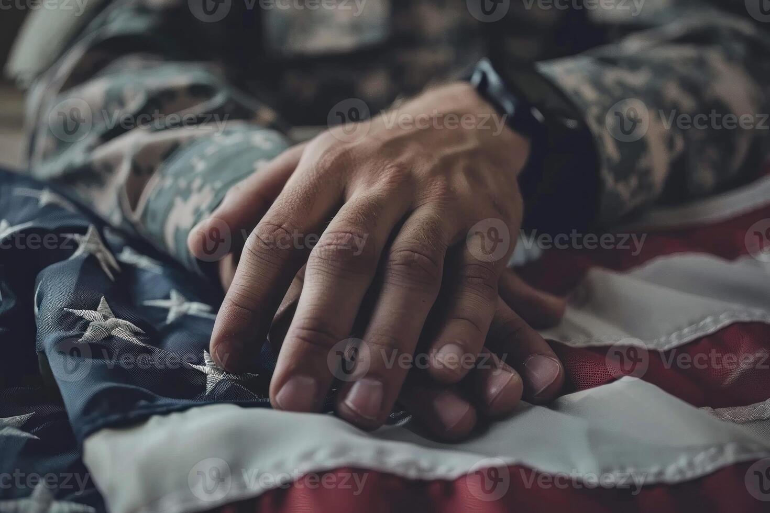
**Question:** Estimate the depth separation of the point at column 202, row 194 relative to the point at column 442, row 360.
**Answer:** 82 millimetres

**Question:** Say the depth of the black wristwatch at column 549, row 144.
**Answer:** 342 millimetres

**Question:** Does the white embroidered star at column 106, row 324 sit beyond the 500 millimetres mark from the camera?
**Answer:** no

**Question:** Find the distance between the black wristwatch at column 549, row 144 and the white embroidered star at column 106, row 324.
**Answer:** 191 millimetres

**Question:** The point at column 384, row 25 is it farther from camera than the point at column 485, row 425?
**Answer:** yes

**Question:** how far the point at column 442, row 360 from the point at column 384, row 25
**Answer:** 310 millimetres

